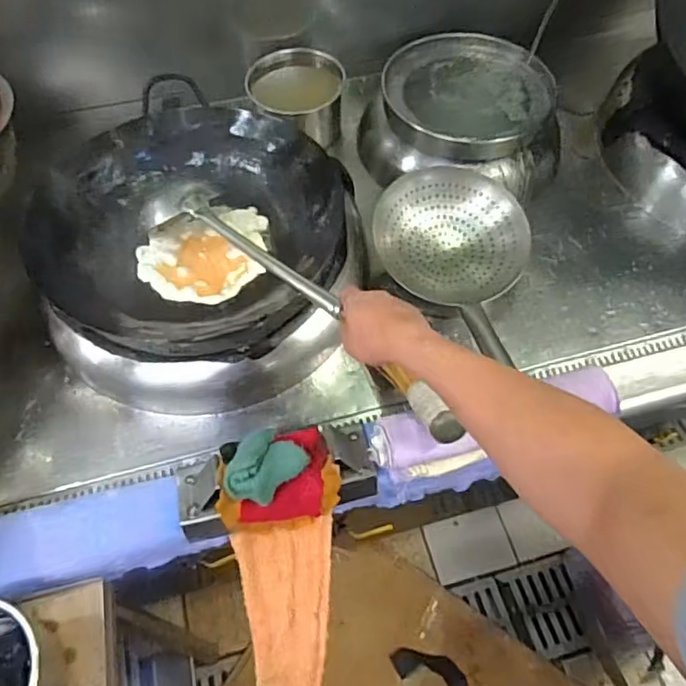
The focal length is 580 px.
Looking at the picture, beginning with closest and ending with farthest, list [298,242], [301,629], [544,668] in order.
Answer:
1. [301,629]
2. [298,242]
3. [544,668]

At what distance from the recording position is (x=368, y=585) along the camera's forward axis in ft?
4.55

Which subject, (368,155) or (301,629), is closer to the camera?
(301,629)

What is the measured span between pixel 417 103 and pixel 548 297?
0.42 m

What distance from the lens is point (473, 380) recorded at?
491mm

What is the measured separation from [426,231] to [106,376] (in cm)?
58.4

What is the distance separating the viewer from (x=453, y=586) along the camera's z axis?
1459mm

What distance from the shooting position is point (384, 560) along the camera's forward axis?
1.42 metres

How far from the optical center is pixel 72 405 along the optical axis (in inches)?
35.28

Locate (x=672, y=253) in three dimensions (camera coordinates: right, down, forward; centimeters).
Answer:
(59.2, -16.3, 104.7)

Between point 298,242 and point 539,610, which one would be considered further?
point 539,610

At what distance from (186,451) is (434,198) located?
58.2 centimetres

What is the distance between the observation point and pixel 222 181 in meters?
0.93

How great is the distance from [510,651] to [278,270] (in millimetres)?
1113

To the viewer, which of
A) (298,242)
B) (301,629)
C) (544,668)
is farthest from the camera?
(544,668)

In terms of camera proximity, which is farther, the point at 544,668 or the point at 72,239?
the point at 544,668

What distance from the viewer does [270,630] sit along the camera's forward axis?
2.504ft

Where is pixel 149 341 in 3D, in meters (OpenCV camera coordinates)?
(-0.275, -0.003, 0.816)

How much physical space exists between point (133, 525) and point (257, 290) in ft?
1.16

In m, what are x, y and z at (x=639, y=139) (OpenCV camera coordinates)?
(0.562, -0.388, 1.089)

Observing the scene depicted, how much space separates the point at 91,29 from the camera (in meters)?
1.12

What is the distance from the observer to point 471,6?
1369 millimetres

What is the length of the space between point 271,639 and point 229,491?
20.8 centimetres
